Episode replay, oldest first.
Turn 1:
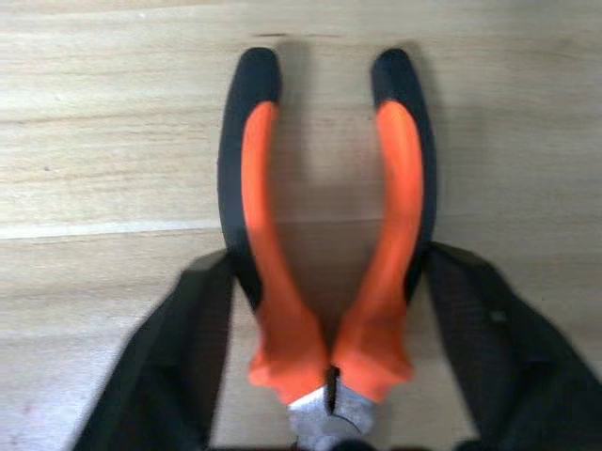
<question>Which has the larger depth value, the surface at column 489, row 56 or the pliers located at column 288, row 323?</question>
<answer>The surface at column 489, row 56</answer>
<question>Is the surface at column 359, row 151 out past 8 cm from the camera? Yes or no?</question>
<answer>Yes</answer>
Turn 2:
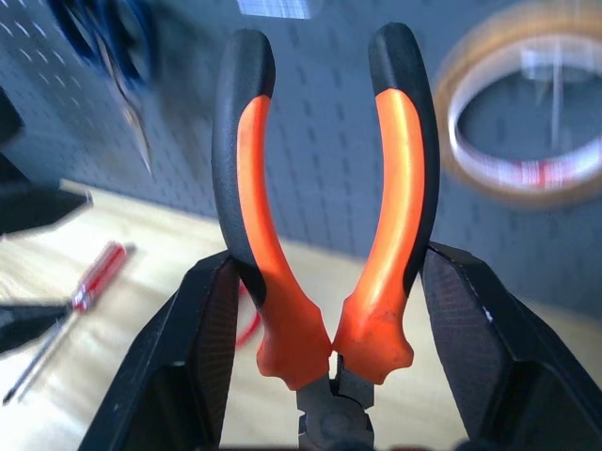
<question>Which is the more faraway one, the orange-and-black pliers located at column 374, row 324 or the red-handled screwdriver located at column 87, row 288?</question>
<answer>The red-handled screwdriver</answer>
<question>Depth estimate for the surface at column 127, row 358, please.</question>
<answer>6.6 cm</answer>
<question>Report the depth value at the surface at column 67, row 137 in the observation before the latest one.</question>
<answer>11.4 cm</answer>
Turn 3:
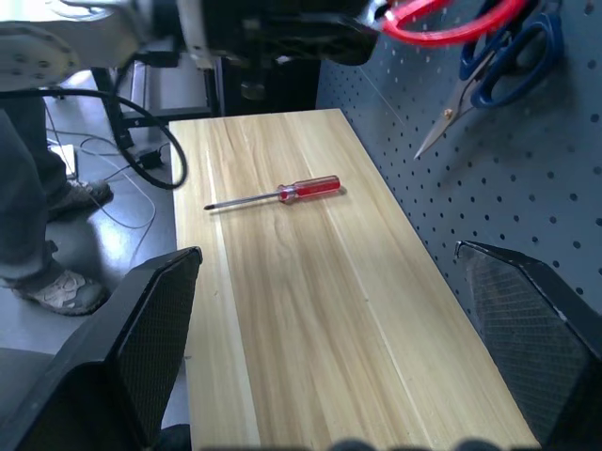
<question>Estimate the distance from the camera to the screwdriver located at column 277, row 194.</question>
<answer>46.8 cm</answer>
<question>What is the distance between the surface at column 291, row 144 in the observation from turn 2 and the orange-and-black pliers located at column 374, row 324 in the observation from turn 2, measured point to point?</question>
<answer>21.7 cm</answer>
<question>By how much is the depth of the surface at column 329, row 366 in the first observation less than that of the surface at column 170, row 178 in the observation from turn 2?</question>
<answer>30.3 cm</answer>
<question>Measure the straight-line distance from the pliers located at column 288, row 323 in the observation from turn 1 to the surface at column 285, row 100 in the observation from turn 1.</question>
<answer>6.7 cm</answer>
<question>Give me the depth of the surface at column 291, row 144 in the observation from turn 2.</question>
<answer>28.7 cm</answer>
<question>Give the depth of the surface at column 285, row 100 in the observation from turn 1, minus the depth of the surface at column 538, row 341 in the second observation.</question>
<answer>5.0 cm</answer>
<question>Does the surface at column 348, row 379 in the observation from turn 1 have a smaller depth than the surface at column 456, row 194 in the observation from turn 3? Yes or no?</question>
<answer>Yes</answer>
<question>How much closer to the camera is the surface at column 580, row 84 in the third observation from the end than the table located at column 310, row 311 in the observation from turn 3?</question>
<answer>25.6 cm</answer>
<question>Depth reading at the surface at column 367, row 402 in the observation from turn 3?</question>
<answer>31.8 cm</answer>
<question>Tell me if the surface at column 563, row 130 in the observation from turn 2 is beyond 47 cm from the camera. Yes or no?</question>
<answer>No</answer>
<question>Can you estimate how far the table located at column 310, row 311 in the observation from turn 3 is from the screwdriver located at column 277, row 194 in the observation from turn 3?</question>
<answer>16.2 cm</answer>
